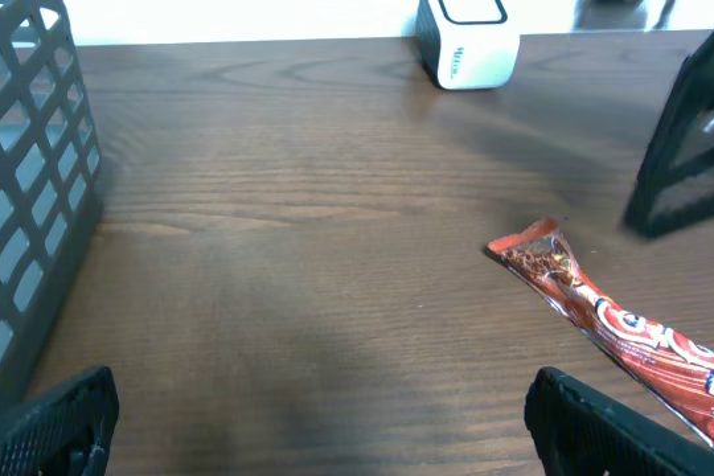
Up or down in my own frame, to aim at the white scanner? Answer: up
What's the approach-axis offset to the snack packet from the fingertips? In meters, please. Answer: roughly 0.102m
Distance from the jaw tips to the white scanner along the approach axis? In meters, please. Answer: roughly 0.405m
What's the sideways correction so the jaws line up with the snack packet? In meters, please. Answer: right 0.198m
